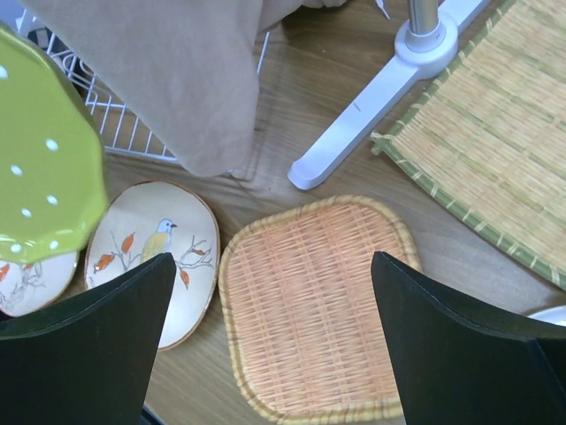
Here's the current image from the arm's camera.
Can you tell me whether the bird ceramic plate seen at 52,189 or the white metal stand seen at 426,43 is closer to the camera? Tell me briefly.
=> Should be the bird ceramic plate.
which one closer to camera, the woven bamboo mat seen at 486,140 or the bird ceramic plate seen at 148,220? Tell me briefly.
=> The woven bamboo mat, it seems.
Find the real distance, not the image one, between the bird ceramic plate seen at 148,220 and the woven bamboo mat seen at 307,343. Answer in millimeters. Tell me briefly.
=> 246 mm
